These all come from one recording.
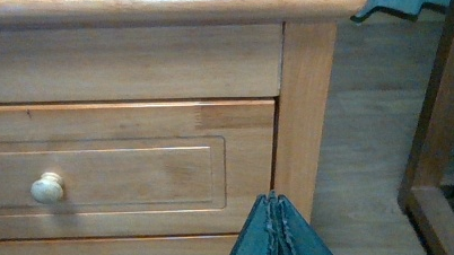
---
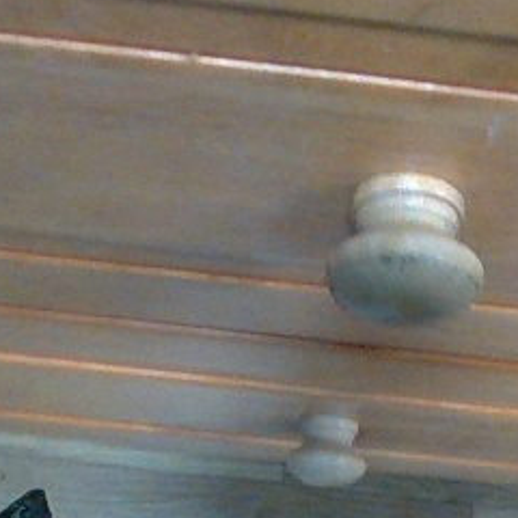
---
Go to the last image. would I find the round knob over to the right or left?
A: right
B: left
A
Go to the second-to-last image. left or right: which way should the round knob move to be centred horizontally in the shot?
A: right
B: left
A
